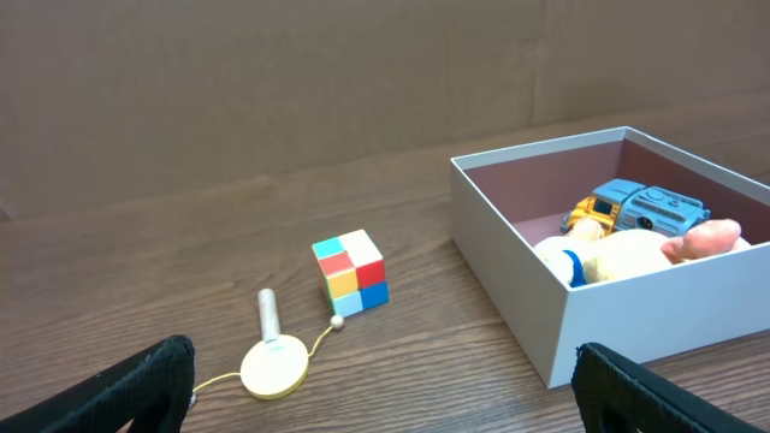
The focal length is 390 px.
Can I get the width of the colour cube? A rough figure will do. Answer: 5 cm
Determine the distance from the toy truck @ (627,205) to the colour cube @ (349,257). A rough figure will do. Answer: 23 cm
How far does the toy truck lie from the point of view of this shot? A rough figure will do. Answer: 32 cm
